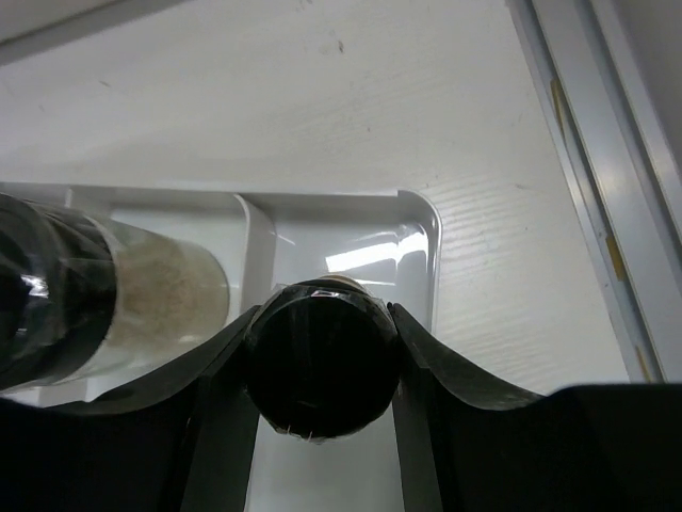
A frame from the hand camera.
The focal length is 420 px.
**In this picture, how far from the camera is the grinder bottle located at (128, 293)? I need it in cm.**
14.3

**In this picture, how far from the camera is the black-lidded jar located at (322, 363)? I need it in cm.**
11.0

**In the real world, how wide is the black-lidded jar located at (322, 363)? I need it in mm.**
43

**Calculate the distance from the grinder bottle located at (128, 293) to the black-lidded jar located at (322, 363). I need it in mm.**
77

